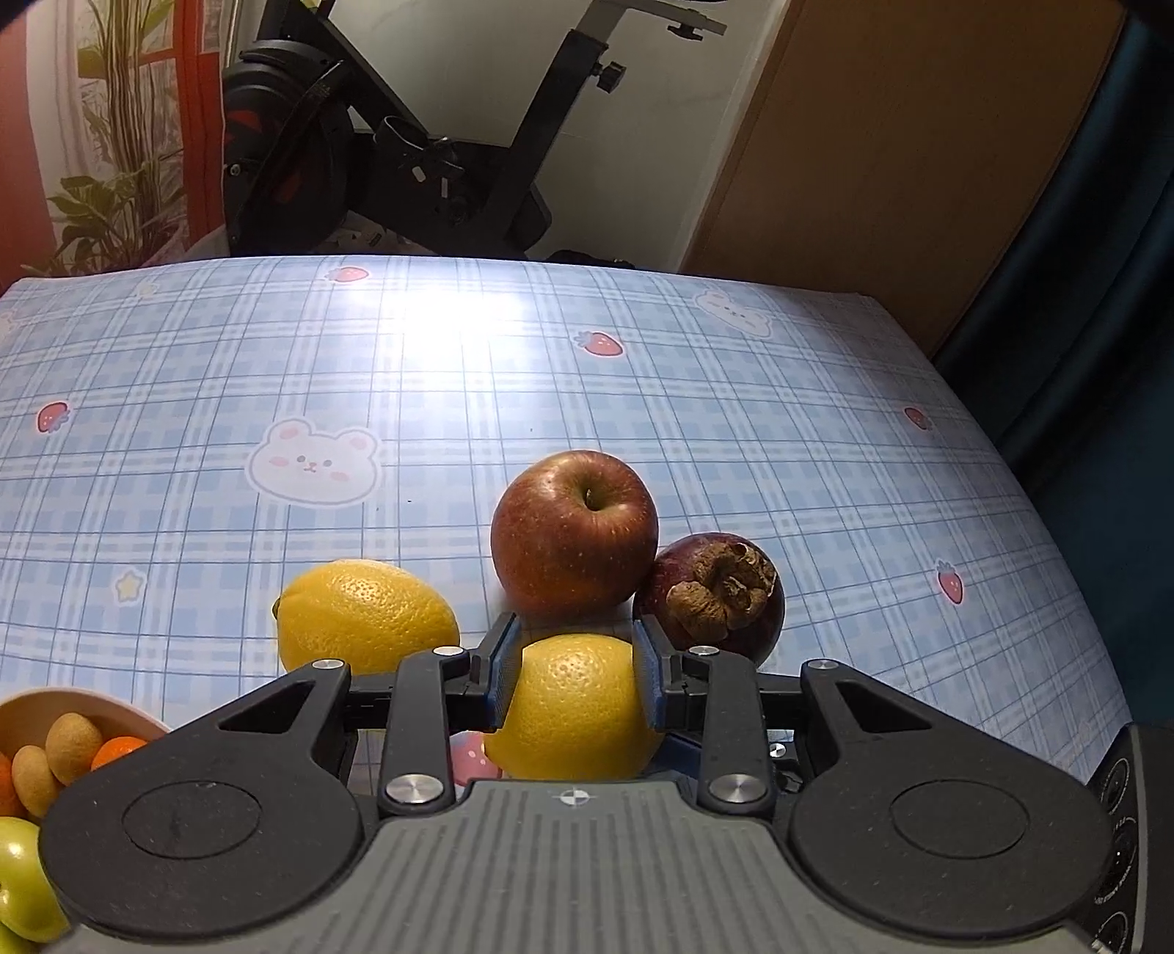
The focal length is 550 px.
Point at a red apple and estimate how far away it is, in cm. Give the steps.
Position in the image: (572, 534)
Edges: (492, 553), (655, 512)
Size in the image = sqrt((655 - 492)^2 + (553 - 512)^2) = 168 px
Real size ≈ 6.1 cm
Depth = focal length * real size / size in the image = 550 * 6.1 / 168 = 20.0 cm
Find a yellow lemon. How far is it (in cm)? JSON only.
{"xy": [368, 614], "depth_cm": 15.2}
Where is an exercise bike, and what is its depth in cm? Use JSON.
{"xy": [299, 166], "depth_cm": 81.0}
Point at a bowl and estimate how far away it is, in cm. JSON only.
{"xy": [124, 720], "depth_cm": 12.9}
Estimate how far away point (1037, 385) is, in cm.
42.4
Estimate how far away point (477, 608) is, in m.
0.218
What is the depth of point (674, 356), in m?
0.347
